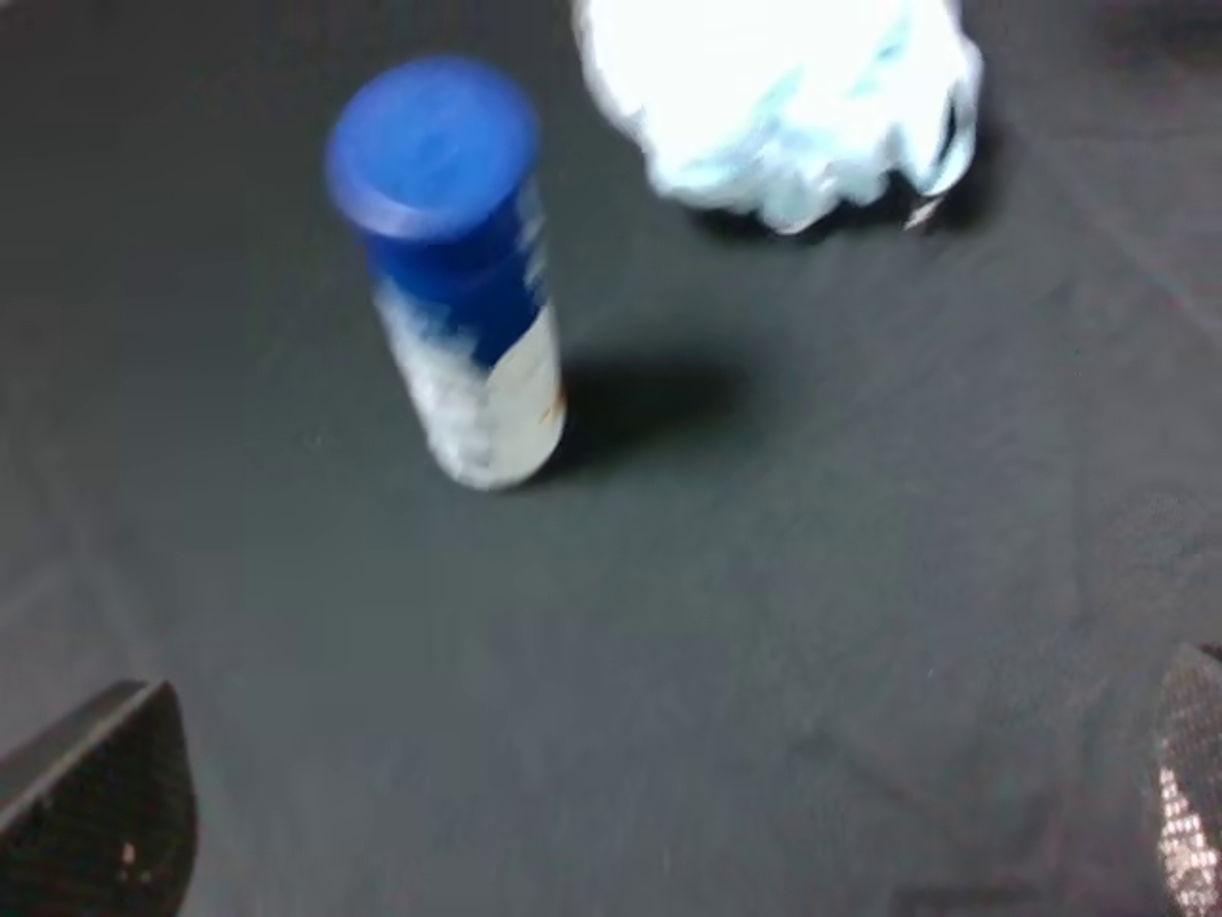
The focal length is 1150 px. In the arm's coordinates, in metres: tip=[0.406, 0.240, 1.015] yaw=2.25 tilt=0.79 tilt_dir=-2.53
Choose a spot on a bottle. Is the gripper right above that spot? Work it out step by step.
Bottle: pixel (453, 266)
Going straight down, the gripper lands at: (575, 881)
Gap right in the picture ≈ -0.037 m
Gap up in the picture ≈ 0.140 m
Picture right, in the arm's axes = (cos(yaw), sin(yaw)) = (cos(2.25), sin(2.25)) = (-0.628, 0.778)
Picture up, in the arm's axes = (-sin(yaw), cos(yaw)) = (-0.778, -0.628)
Move = gap right × picture right + gap up × picture up = -0.037 × (-0.628, 0.778) + 0.140 × (-0.778, -0.628) = (-0.086, -0.117) m
Target = tip + move = (0.406, 0.240) + (-0.086, -0.117) = (0.320, 0.123) m
Distance to move = √((-0.086)² + (-0.117)²) = 0.145 m
Lined up (within 0.02 m)? 0.145 ≥ 0.02, so no
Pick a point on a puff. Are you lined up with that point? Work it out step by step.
Puff: pixel (783, 96)
Going straight down, the gripper lands at: (575, 881)
Gap right in the picture ≈ 0.069 m
Gap up in the picture ≈ 0.256 m
Picture right, in the arm's axes = (cos(yaw), sin(yaw)) = (cos(2.25), sin(2.25)) = (-0.628, 0.778)
Picture up, in the arm's axes = (-sin(yaw), cos(yaw)) = (-0.778, -0.628)
Move = gap right × picture right + gap up × picture up = 0.069 × (-0.628, 0.778) + 0.256 × (-0.778, -0.628) = (-0.243, -0.107) m
Target = tip + move = (0.406, 0.240) + (-0.243, -0.107) = (0.163, 0.133) m
Distance to move = √((-0.243)² + (-0.107)²) = 0.266 m
Lined up (within 0.02 m)? 0.266 ≥ 0.02, so no
